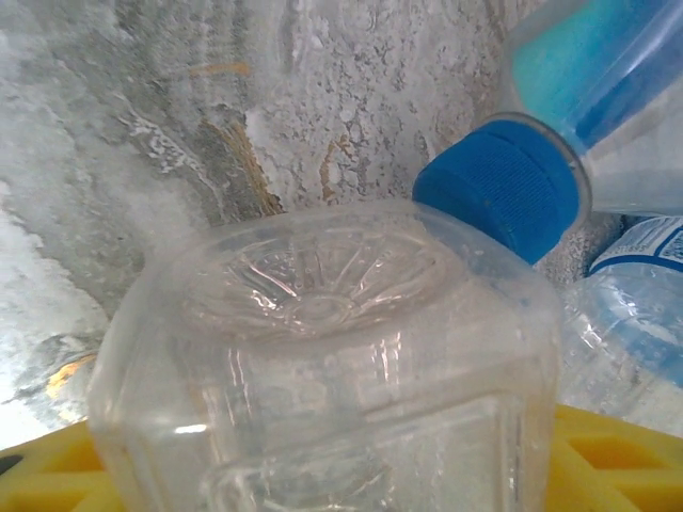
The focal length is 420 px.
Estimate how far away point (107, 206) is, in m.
0.087
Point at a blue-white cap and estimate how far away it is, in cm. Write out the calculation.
Position in the image: (506, 180)
Edges: (448, 149), (576, 219)
Size in the image = sqrt((576 - 448)^2 + (219 - 149)^2) = 146 px
Real size: about 3.1 cm
Distance from the camera = focal length * real size / size in the image = 420 * 3.1 / 146 = 8.9 cm
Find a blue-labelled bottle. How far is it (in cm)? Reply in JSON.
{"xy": [582, 138], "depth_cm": 9.4}
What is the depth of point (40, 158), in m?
0.080
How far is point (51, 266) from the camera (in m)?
0.085
